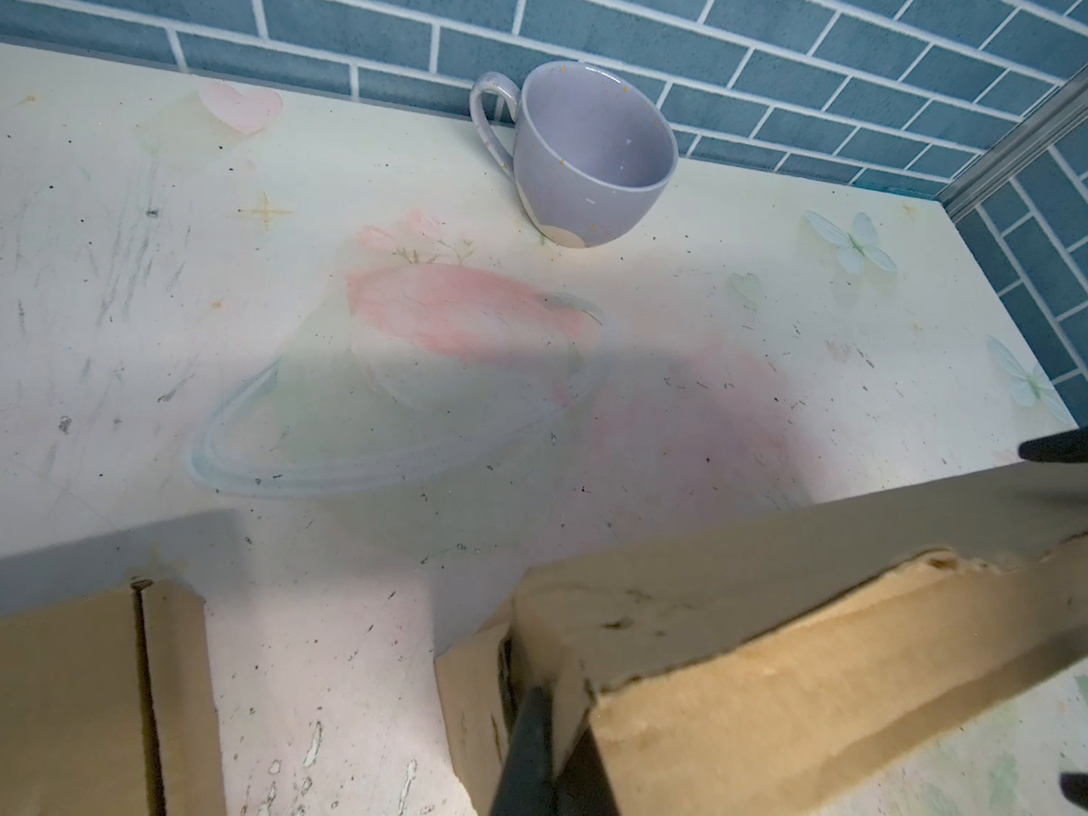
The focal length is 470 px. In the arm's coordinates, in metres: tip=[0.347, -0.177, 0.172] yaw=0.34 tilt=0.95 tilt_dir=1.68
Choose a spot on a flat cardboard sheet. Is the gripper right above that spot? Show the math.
Flat cardboard sheet: pixel (23, 701)
Where the gripper would land: (439, 690)
Gap right in the image: about -0.143 m
Gap up in the image: about -0.002 m
Image right, in the arm's axes = (cos(yaw), sin(yaw)) = (cos(0.34), sin(0.34)) = (0.943, 0.333)
Image up, in the arm's axes = (-sin(yaw), cos(yaw)) = (-0.333, 0.943)
Move = gap right * image right + gap up * image up = -0.143 * (0.943, 0.333) + (-0.002) * (-0.333, 0.943) = (-0.134, -0.050) m
New position = tip + move = (0.347, -0.177) + (-0.134, -0.050) = (0.213, -0.227) m
Length of the move = sqrt((-0.134)^2 + (-0.050)^2) = 0.143 m
Lined up (within 0.02 m)? 0.143 >= 0.02, so no
